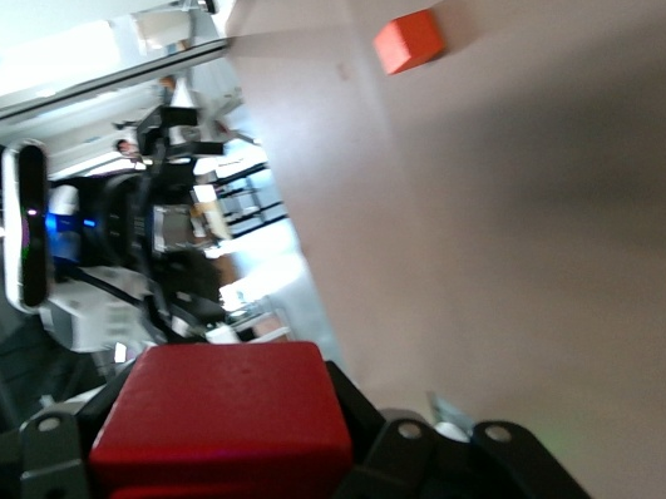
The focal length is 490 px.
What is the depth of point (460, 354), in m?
0.752
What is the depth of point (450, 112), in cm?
56.8
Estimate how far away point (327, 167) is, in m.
0.991
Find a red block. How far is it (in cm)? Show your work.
Pixel: (211, 420)
Edges: (107, 420), (343, 420)
Size in pixels = 343 − 107 = 236 px
True size ≈ 5.2 cm
Distance = focal length × true size ÷ size in pixels = 490 × 5.2 ÷ 236 = 10.8 cm
